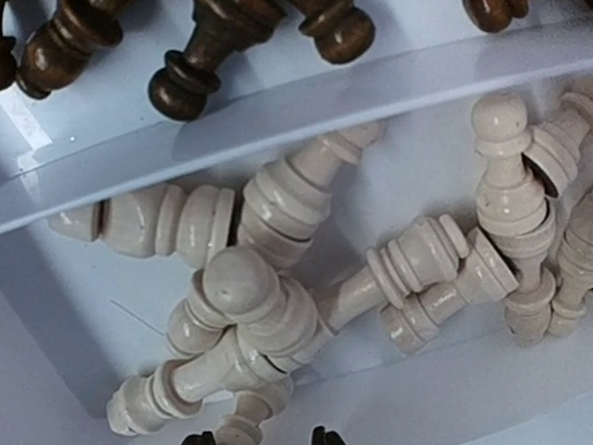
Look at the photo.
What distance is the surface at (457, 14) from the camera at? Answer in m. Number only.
0.08

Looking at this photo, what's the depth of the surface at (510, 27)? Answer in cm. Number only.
8

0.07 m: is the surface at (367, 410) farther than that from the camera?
yes

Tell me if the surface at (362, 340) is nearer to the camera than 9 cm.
no

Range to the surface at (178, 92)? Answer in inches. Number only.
3

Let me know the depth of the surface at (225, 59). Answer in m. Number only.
0.08

